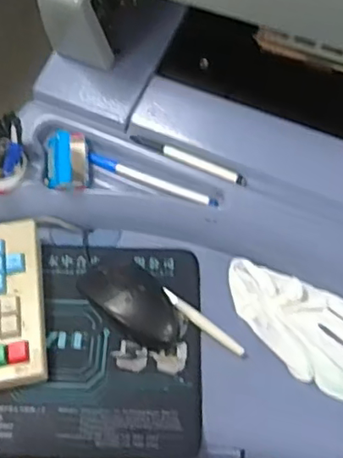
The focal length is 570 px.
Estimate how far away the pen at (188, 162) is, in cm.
59.2
